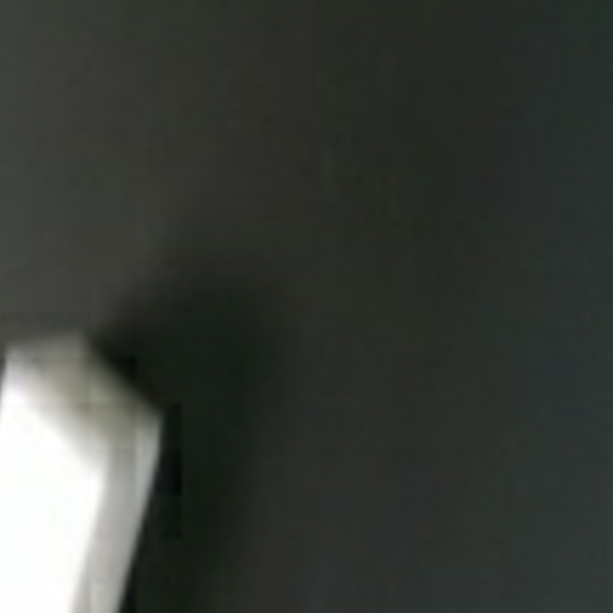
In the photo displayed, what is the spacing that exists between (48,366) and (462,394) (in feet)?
0.271

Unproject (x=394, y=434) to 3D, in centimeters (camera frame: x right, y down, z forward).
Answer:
(1.8, 1.4, 17.8)

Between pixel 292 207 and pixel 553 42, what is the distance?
0.178 ft

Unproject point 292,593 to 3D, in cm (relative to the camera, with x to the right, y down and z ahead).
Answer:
(-0.3, 3.3, 18.1)

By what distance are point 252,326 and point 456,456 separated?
43mm

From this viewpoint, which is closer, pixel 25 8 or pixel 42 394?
pixel 42 394

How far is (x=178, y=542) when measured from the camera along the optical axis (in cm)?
18.4

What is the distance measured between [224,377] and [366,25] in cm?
4.9

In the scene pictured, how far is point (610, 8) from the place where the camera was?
17.1 cm

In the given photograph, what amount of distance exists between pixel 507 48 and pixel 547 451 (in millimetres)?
45

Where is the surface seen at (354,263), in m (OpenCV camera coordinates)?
(0.010, -0.005, 0.178)

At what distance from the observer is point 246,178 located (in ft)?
0.595

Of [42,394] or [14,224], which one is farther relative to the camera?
[14,224]

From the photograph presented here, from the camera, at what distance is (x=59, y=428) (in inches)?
6.08

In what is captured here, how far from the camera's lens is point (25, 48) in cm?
18.8

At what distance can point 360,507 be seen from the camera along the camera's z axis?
0.179 meters

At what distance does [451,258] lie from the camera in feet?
0.577

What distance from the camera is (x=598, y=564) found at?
17.2cm

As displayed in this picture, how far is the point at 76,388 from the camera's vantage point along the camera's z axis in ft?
0.570

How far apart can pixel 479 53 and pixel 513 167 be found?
14mm
